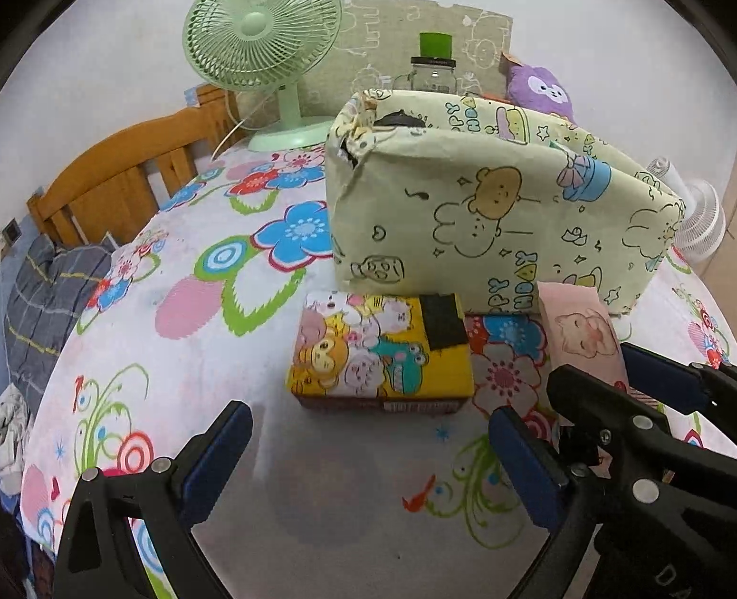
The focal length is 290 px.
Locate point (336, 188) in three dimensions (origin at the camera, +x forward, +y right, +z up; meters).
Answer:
(0.099, -0.011, 0.040)

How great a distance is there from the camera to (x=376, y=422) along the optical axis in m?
0.118

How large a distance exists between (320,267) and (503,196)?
0.124m

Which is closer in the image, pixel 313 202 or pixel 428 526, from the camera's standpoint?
pixel 428 526

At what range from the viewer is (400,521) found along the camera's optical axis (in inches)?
3.45

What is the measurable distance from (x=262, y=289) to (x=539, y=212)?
0.159 metres

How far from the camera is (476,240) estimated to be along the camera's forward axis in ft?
0.371

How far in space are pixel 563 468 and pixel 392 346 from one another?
0.259 feet

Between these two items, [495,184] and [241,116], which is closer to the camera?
[495,184]

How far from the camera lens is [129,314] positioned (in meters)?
0.169

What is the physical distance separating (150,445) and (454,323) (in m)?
0.162

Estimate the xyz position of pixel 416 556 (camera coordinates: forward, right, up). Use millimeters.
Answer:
(77, 18, -95)

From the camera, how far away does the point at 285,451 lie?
109 mm

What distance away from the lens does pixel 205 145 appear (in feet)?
1.689

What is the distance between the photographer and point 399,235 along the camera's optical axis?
0.110 m

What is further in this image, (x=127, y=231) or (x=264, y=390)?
(x=127, y=231)

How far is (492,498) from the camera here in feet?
0.295
